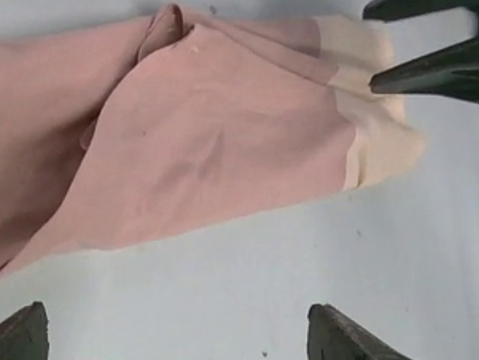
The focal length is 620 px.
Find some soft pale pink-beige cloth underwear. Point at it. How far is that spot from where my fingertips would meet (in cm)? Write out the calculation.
Where the fingertips would meet: pixel (174, 319), depth ≈ 14.9 cm
Soft pale pink-beige cloth underwear: pixel (129, 133), depth ≈ 22.3 cm
Forward = object depth − fingertip depth = 22.3 − 14.9 = 7.4 cm
Right of the fingertips ≈ -1.7 cm
Down from the fingertips ≈ -5.8 cm
Straight-line distance = √(forward² + right² + down²) = √(7.4² + (-1.7)² + (-5.8)²) = 9.6 cm
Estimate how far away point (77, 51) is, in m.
0.224
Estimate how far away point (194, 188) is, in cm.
23.9
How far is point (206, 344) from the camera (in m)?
0.266
